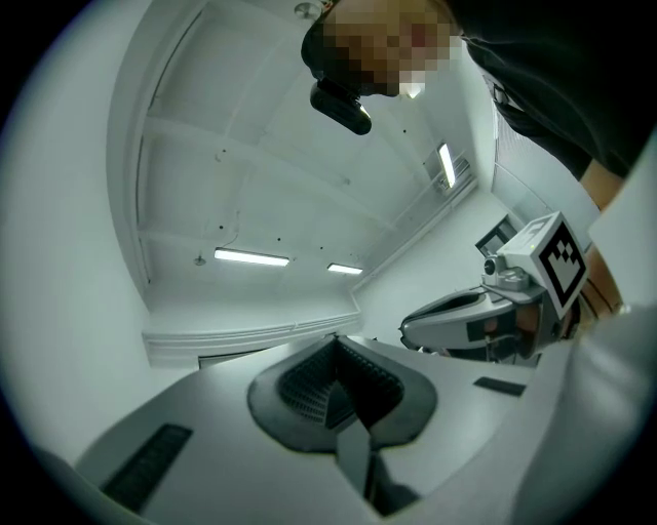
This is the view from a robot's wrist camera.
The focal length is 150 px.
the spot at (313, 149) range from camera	196.5 centimeters.
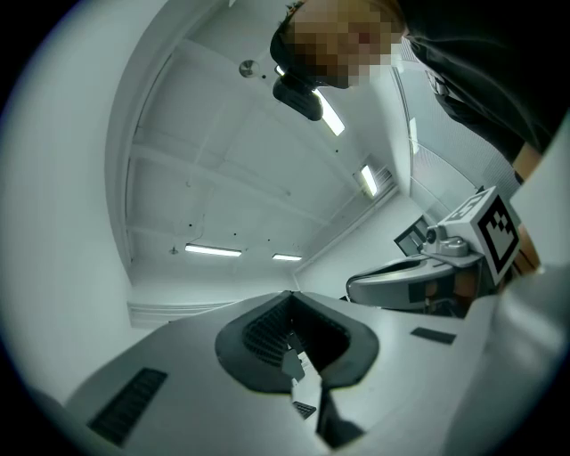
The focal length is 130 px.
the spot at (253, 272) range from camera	438.6 centimeters.
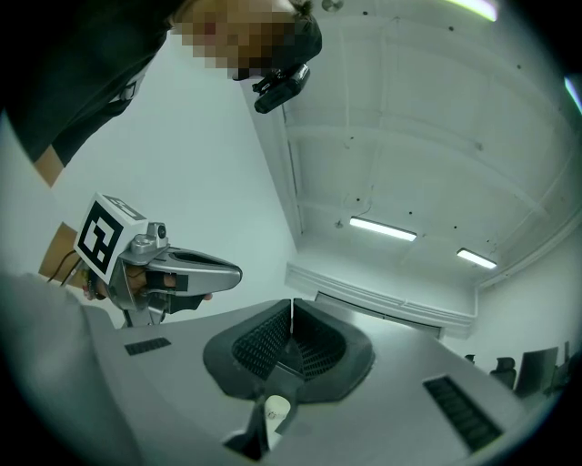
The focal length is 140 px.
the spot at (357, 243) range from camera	337.8 centimeters.
